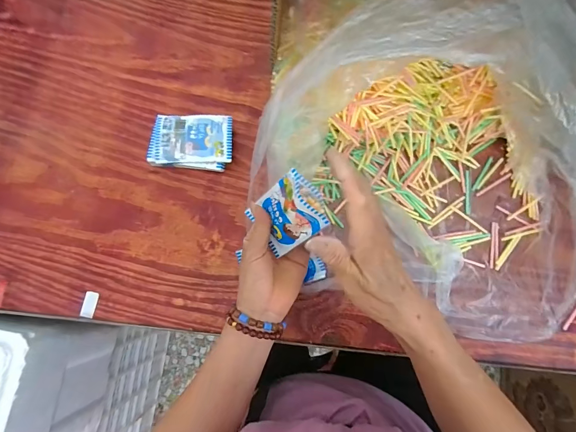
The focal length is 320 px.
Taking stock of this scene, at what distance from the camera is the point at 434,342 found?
283 millimetres

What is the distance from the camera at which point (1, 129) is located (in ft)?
1.544

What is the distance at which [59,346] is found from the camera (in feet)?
1.464

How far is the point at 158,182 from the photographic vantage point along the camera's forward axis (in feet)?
1.498

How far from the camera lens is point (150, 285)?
0.432m

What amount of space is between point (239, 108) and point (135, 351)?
2.165 feet

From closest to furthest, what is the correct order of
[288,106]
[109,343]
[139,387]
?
[288,106]
[109,343]
[139,387]

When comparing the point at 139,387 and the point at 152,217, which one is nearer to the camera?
the point at 152,217

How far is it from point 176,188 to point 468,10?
0.392 metres

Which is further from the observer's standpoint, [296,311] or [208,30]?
[208,30]

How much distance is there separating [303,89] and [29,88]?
1.384ft

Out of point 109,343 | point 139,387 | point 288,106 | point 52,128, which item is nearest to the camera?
point 288,106

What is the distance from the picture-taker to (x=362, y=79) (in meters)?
0.345

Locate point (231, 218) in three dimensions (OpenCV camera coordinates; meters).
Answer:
(-0.078, 0.004, 0.444)

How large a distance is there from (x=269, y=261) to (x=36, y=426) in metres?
0.393

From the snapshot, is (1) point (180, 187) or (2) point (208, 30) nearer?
(1) point (180, 187)

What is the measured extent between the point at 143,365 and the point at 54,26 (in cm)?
77.2

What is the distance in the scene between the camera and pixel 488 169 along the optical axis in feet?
1.529

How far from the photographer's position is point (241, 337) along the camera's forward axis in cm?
33.6

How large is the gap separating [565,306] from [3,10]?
0.919m

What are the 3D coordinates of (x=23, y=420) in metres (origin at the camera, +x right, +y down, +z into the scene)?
(-0.328, 0.253, 0.398)

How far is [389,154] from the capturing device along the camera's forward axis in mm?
458

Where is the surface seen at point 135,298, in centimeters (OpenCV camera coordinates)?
(-20.3, 11.0, 42.8)
